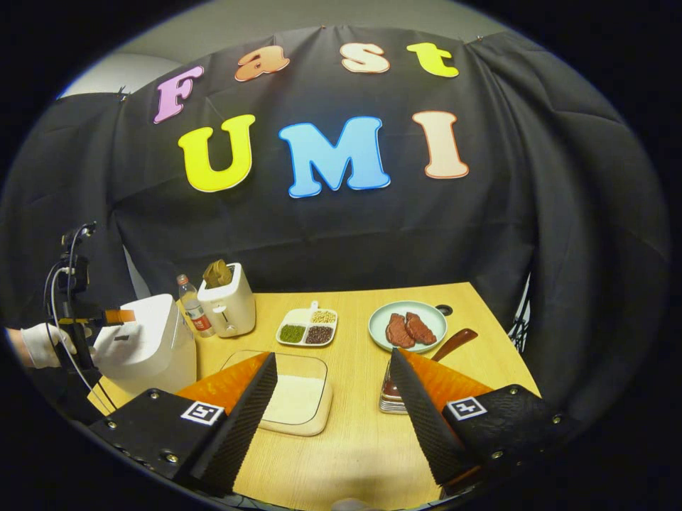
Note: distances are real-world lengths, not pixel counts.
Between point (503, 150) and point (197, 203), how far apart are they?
1.205 m

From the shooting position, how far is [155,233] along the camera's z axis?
763mm

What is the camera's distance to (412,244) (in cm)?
78.6

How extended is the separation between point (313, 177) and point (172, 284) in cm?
84.2

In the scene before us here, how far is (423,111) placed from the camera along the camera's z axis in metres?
0.609

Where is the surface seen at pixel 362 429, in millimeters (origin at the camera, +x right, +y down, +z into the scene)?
(44, 353, 297)

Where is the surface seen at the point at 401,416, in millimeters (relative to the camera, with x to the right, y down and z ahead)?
(116, 337, 312)

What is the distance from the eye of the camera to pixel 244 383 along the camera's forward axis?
0.091m

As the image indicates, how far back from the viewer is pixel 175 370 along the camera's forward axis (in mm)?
317

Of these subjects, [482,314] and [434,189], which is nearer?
[482,314]

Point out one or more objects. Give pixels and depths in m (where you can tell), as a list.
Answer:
- white toaster (226, 306): 0.538 m
- bottle (194, 306): 0.535 m
- chopstick holder (397, 394)
- cooker (147, 348): 0.283 m
- wooden spoon (452, 343): 0.314 m
- wooden table (357, 454)

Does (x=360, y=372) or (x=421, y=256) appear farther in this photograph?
(x=421, y=256)

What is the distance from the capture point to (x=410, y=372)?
10.5cm

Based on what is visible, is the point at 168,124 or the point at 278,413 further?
the point at 168,124

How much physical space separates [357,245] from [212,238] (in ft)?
1.851

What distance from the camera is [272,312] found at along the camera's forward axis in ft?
2.276

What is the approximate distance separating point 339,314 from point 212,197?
662 millimetres

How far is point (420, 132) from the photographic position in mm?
639
